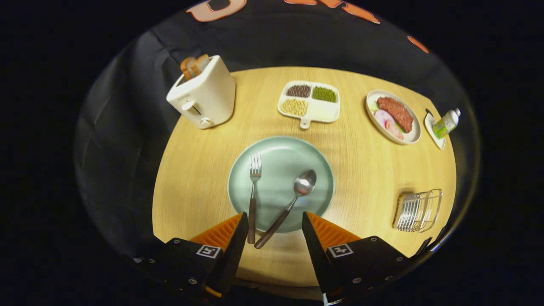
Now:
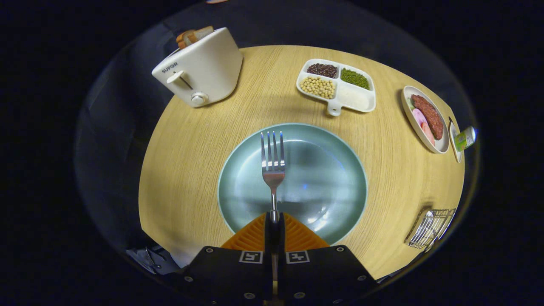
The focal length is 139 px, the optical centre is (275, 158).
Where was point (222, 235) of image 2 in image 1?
hidden
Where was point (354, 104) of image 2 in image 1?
[321, 117]
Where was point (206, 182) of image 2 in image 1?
[216, 184]
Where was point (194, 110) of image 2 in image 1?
[201, 131]
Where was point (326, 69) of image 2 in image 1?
[301, 90]
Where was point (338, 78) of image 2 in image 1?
[310, 97]
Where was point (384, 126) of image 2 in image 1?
[349, 130]
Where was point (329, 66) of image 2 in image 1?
[304, 87]
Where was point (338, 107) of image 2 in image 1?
[308, 121]
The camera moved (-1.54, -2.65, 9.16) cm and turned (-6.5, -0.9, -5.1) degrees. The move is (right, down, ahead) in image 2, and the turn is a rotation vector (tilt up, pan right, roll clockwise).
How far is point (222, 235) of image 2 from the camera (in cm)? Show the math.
In image 1: hidden, so can't triangulate
Depth ≈ 20.8 cm
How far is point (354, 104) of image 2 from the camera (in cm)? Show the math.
In image 1: (321, 117)
Lens distortion: too large to triangulate
Depth ≈ 21.6 cm
